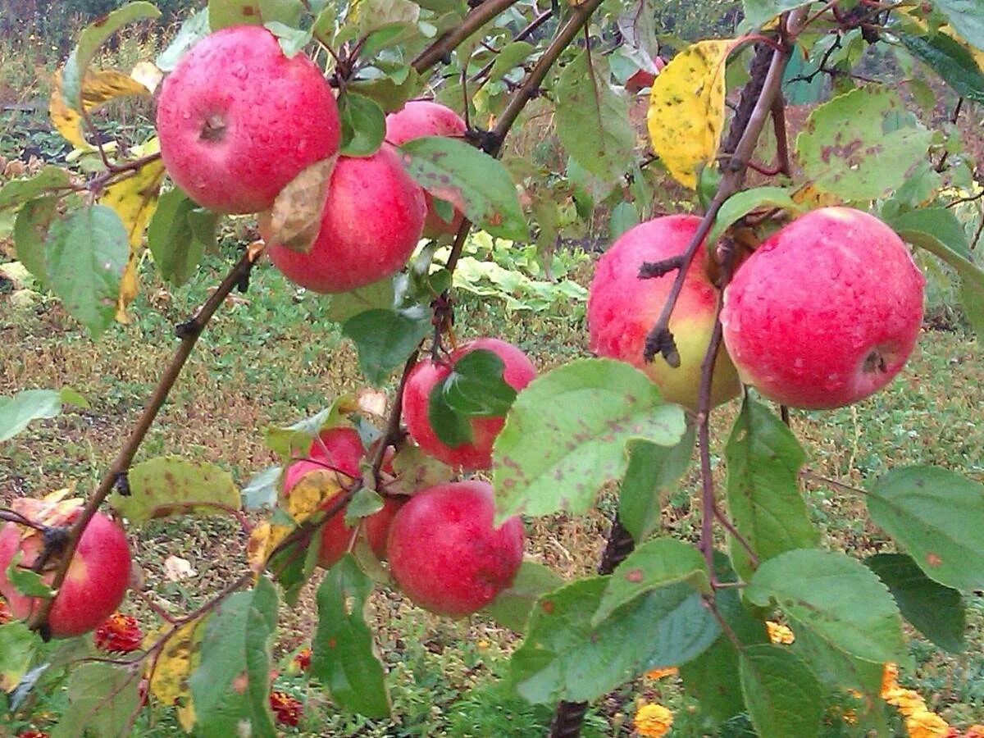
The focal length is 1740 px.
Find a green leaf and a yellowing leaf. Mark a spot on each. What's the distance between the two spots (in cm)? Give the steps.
Green leaf: pixel (606, 644), depth ~ 58.9 cm
Yellowing leaf: pixel (134, 220), depth ~ 78.9 cm
Offset in the image plane ~ 25.7 cm
Depth offset = 78.9 - 58.9 = 20.0 cm
Total distance = sqrt(offset in the image plane**2 + depth offset**2) = sqrt(25.7**2 + 20.0**2) = 32.6 cm
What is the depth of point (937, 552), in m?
0.65
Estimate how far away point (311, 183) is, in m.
0.66
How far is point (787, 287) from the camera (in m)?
0.58
